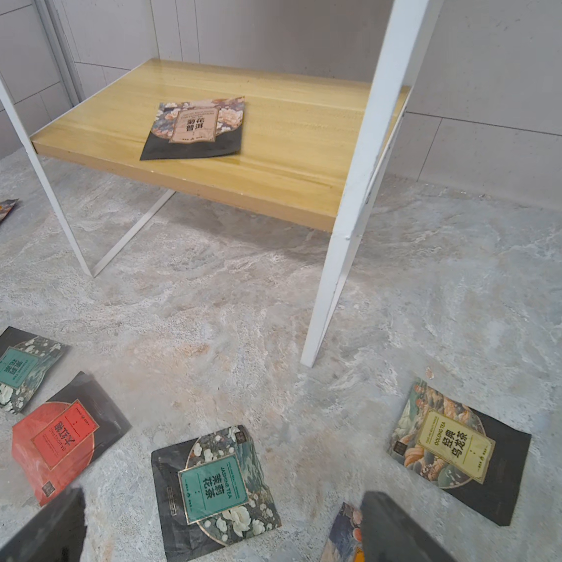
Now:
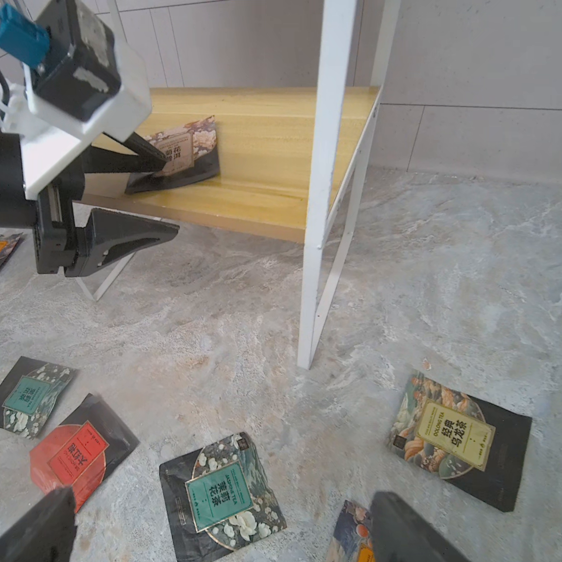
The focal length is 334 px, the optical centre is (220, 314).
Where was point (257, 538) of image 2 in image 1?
[250, 535]
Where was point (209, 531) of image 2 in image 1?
[200, 523]
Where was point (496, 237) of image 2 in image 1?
[502, 255]
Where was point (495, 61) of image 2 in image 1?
[518, 80]
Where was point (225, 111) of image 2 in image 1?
[251, 92]
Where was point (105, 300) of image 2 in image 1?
[102, 277]
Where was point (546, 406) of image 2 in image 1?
[544, 425]
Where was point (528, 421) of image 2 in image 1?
[527, 438]
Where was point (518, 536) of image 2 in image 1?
[512, 551]
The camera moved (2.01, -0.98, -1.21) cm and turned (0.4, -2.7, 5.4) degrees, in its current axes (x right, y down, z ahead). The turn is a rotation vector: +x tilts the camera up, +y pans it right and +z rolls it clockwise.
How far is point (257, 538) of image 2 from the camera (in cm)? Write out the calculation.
In image 1: (250, 535)
Lens distortion: small, but non-square pixels can throw off triangulation
Depth by eye ~ 26.2 cm
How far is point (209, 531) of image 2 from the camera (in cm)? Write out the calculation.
In image 1: (200, 523)
Lens distortion: small, but non-square pixels can throw off triangulation
Depth by eye ~ 27.0 cm
